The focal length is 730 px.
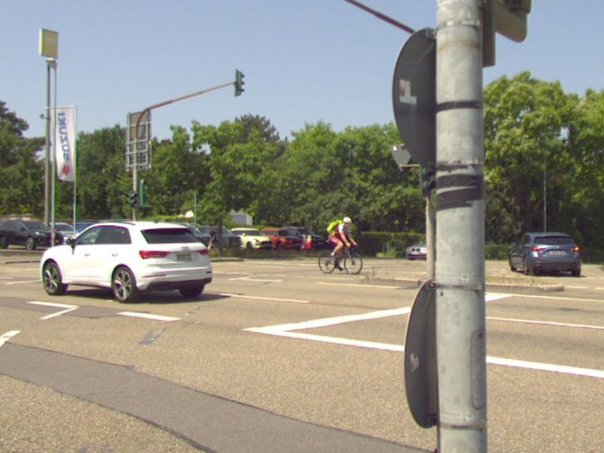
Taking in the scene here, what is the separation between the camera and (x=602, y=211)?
69.8m

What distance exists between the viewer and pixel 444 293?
1603cm

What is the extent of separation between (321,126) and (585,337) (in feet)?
141

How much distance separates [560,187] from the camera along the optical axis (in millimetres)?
65397

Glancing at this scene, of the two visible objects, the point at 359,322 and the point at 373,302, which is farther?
the point at 373,302

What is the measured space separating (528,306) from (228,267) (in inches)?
226

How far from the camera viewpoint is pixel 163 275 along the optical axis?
1353cm

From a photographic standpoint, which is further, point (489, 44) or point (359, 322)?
point (359, 322)

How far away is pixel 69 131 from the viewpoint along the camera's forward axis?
4063 cm

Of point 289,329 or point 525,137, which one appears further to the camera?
point 525,137

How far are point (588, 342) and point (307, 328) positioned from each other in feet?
12.7

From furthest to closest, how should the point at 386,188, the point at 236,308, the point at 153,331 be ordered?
the point at 386,188, the point at 236,308, the point at 153,331

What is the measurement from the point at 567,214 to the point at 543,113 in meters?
13.6

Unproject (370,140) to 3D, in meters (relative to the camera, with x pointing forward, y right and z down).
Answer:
(48.59, 4.59, -5.57)

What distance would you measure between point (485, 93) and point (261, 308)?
10.8 meters

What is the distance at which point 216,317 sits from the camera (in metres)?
12.1

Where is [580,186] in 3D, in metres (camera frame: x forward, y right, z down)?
(66.97, 26.03, -3.57)

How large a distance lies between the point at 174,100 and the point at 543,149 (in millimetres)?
39782

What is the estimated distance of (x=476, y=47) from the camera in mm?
2815

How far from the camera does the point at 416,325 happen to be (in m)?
10.7

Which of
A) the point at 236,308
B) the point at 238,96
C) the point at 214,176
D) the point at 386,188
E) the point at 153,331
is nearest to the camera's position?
the point at 153,331

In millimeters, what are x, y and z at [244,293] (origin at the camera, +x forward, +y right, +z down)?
(16429, -1267, 1456)

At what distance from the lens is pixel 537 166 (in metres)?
70.4
